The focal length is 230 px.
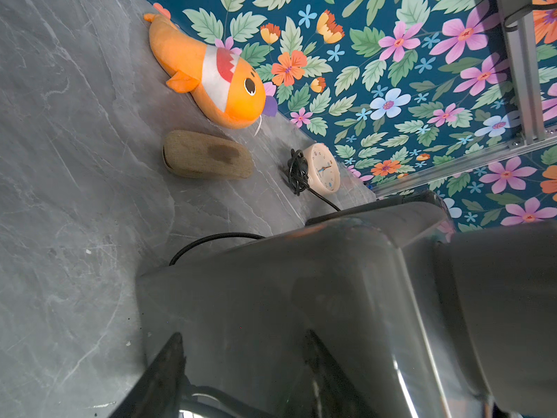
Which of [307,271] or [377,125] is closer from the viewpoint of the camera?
[307,271]

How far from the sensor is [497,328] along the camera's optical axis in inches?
3.83

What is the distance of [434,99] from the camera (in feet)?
2.014

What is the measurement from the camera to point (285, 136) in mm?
581

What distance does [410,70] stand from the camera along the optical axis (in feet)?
1.800

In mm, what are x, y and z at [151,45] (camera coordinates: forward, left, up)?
(332, 193, 233)

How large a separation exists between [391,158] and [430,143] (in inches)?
4.15

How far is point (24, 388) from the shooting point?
0.559 feet

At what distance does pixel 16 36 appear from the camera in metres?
0.225

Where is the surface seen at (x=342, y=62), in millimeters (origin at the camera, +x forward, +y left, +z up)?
(522, -132, 293)

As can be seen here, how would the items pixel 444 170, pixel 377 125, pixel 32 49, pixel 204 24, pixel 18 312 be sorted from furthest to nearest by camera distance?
pixel 444 170, pixel 377 125, pixel 204 24, pixel 32 49, pixel 18 312

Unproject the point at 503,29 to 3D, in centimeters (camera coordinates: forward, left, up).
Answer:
(46.3, -38.5, 29.1)

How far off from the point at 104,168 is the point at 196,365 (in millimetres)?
239

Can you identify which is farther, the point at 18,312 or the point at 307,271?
the point at 18,312

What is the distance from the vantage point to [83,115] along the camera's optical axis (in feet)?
0.839

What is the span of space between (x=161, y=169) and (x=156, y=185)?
0.024 metres

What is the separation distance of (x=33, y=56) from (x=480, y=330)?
1.420ft

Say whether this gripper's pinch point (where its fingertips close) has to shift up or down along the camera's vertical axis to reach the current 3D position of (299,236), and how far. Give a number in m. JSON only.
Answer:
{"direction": "up", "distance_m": 0.039}

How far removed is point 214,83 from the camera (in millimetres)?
333

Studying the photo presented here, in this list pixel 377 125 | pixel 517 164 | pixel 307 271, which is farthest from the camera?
pixel 517 164

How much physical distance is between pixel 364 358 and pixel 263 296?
4.9cm

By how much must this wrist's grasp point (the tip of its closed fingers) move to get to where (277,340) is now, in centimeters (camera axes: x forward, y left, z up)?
(1.4, -1.2, -0.6)

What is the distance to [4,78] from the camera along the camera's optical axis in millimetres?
208

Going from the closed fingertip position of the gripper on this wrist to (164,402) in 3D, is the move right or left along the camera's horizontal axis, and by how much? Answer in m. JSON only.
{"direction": "left", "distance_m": 0.022}

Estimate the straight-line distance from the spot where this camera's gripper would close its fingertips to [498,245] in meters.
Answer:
0.111

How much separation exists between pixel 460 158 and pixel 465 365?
2.882ft

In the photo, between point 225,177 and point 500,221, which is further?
point 500,221
